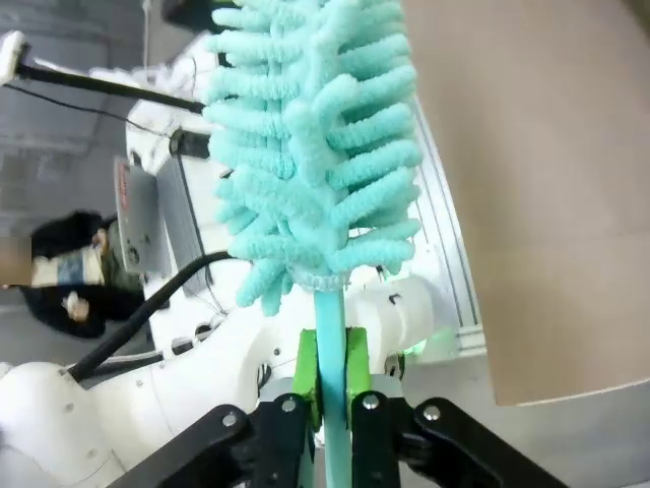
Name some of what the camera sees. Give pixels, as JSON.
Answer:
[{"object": "fluffy teal duster", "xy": [316, 154]}]

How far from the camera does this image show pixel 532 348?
485 millimetres

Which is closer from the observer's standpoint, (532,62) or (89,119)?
(532,62)

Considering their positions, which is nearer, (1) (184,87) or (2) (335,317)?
(2) (335,317)

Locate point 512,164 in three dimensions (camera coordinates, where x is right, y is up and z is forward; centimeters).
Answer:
(28.3, 13.1, 49.8)

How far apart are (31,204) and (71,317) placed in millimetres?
1961

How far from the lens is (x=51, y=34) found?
7.941 feet

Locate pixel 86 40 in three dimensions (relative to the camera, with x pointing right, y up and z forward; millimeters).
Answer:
(-2437, 2150, 2752)

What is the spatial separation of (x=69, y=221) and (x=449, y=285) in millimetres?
1564

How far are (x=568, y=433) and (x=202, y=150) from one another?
1645 mm

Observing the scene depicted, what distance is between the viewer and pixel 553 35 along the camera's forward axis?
43.5 cm

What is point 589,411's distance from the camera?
1063 millimetres

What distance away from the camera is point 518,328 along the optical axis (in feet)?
1.636

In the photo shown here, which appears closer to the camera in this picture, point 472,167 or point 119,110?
point 472,167

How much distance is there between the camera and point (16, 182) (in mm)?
2388

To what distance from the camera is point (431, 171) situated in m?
0.689

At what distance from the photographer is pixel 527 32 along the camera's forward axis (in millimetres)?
459

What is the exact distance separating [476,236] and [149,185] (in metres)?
0.952
